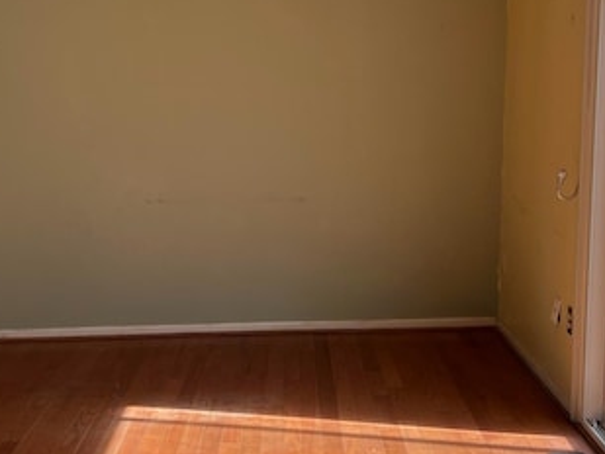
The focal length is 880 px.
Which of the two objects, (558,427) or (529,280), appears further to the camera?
(529,280)

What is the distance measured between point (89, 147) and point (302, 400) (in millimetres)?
1904

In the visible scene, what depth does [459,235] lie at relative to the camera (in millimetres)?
4961

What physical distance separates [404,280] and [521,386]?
3.60ft

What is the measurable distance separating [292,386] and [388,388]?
46 cm

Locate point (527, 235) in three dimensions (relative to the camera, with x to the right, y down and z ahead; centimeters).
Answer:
(113, 5, 441)

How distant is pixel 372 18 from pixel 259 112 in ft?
2.61

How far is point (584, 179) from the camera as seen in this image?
3468 millimetres

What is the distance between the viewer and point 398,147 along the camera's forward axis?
16.0 ft

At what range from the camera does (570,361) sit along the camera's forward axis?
3.71m

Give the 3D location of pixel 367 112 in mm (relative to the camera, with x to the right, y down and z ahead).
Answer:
(357, -629, 4857)

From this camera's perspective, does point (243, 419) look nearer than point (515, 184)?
Yes

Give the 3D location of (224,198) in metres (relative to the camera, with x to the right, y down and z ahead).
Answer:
(-0.44, -0.16, 4.92)

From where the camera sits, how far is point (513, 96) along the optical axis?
466 cm

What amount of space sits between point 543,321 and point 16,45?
3.09m

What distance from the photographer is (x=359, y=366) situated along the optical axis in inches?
175

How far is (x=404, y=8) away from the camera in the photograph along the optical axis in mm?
4774

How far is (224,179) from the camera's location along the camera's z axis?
490 cm

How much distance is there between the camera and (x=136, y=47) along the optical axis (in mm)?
4777

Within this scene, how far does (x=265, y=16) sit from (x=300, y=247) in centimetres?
128
